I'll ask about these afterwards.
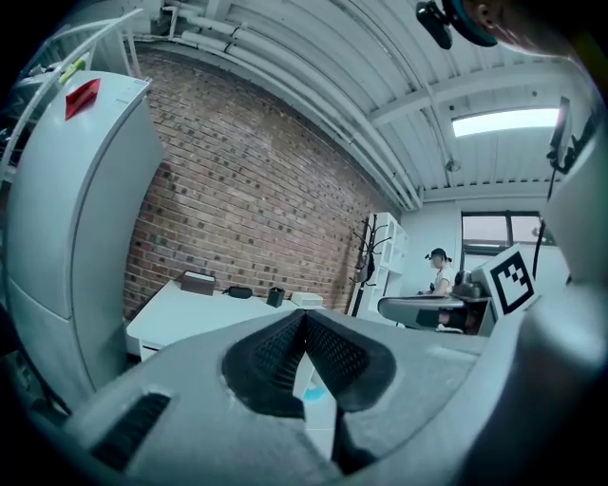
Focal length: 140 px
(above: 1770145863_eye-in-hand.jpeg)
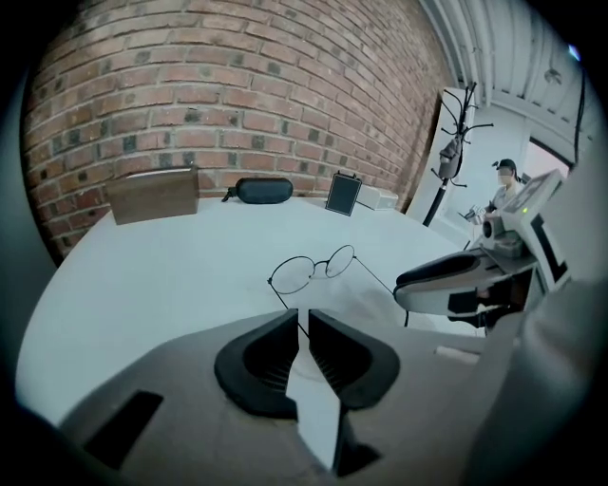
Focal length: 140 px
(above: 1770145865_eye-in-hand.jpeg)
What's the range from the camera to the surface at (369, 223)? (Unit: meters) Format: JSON {"result_m": 0.44}
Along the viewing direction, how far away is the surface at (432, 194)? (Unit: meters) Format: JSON {"result_m": 0.91}
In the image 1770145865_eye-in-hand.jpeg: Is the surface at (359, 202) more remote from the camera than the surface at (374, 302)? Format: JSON {"result": true}
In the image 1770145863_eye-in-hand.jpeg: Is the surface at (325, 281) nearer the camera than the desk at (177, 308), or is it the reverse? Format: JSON {"result": "desk at (177, 308)"}
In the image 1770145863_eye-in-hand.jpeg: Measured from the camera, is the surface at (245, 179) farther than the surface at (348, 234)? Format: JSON {"result": false}
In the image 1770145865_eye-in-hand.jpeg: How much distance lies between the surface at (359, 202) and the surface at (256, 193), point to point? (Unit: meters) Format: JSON {"result_m": 0.50}
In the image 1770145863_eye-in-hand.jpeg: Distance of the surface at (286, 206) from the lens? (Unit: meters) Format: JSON {"result_m": 1.18}
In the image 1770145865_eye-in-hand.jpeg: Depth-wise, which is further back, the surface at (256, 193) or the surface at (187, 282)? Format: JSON {"result": "surface at (256, 193)"}
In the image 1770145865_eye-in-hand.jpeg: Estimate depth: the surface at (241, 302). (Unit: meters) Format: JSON {"result_m": 0.15}
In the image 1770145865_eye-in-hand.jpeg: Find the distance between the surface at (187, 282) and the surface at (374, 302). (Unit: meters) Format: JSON {"result_m": 0.25}
